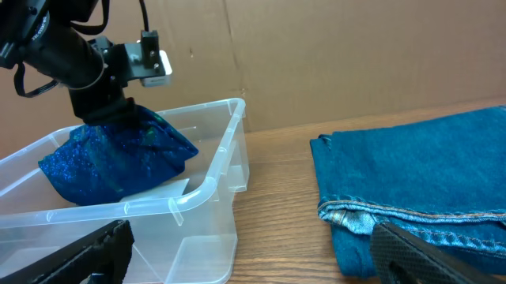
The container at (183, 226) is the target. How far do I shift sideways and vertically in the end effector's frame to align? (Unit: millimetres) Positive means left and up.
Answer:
(+60, -92)
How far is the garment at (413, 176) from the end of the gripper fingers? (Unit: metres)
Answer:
0.294
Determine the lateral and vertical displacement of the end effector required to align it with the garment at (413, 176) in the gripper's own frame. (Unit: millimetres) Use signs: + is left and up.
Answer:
(-198, -97)
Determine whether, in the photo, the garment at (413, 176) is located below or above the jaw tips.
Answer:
above
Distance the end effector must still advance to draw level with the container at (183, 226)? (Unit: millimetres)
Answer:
103
